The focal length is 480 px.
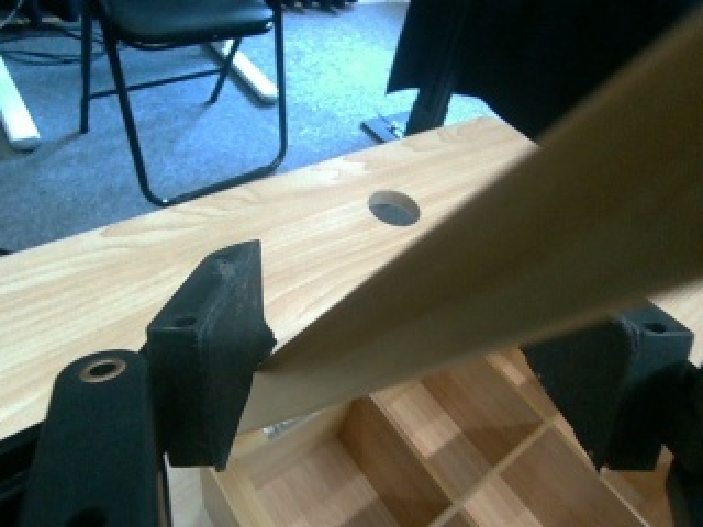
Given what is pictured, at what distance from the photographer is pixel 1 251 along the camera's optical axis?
1.020 meters

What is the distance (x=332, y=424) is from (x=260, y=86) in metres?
1.509

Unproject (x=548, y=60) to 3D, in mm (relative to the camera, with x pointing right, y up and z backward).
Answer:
(538, 557, -1299)

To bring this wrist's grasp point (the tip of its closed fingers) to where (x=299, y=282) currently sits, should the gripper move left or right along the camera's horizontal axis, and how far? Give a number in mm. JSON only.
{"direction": "left", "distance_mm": 49}

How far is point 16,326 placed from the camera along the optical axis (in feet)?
0.968

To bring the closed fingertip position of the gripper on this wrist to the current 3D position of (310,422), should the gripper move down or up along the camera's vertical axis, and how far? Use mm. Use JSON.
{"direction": "down", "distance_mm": 68}

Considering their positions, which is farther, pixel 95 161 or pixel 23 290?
pixel 95 161

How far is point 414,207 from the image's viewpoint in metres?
0.449

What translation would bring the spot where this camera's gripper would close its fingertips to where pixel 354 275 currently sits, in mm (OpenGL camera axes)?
(-7, -2, -265)

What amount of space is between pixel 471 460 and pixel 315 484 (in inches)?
3.72

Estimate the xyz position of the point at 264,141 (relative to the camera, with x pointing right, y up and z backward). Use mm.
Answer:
(-264, 371, -1451)

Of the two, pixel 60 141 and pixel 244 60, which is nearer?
pixel 60 141

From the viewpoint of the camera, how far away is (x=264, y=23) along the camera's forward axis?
109.4 centimetres

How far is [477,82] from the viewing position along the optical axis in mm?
1486

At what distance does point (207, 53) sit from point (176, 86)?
0.222m

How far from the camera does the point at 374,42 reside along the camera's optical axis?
2090mm

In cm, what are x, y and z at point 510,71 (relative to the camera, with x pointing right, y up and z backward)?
(47.3, 57.1, -141.2)

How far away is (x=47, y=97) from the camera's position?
139.9 cm

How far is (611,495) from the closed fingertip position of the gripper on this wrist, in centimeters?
18.7

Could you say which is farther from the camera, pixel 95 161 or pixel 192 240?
pixel 95 161

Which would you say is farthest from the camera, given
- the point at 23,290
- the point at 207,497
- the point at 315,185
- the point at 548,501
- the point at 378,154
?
the point at 378,154

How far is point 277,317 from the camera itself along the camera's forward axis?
0.338m

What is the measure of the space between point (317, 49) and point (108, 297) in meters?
1.851

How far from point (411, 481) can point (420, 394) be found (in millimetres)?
85

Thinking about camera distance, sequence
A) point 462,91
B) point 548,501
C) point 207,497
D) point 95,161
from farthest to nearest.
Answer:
point 462,91, point 95,161, point 548,501, point 207,497

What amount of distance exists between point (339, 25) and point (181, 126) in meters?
1.087

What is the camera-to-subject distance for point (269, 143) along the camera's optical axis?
4.740 feet
